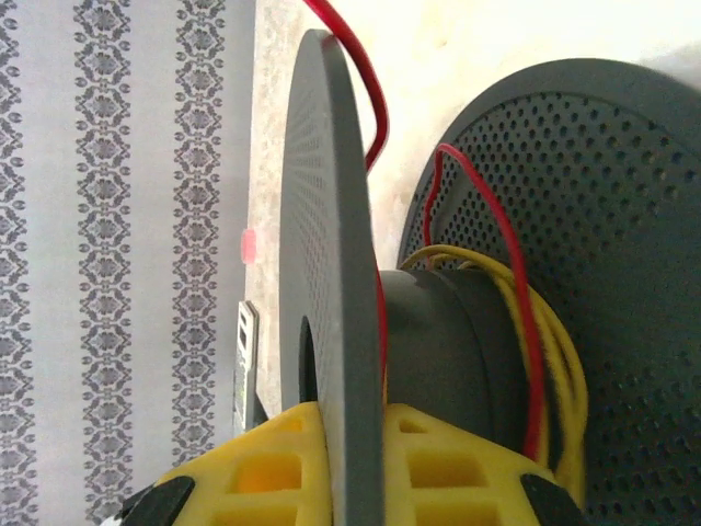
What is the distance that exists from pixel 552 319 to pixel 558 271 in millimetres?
14

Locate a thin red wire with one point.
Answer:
(513, 247)

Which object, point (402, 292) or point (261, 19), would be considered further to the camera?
point (261, 19)

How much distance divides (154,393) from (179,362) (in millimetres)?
66

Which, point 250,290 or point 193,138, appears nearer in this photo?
point 250,290

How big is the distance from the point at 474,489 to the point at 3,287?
0.758m

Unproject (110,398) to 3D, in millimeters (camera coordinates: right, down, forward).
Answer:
(-393, 213, 696)

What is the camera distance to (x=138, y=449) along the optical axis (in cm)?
72.8

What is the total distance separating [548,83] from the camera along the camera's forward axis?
0.408 ft

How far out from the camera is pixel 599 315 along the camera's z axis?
0.355 feet

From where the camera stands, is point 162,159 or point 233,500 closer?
point 233,500

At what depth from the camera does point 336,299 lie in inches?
2.40

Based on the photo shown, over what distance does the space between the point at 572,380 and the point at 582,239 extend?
0.122 ft

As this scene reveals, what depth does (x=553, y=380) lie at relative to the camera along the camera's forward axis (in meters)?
0.111

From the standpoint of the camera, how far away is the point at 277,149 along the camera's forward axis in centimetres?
48.6

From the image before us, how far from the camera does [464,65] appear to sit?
187 millimetres

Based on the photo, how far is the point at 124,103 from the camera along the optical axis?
2.088 ft

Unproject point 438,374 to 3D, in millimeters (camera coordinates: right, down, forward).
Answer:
(21, 26, 105)
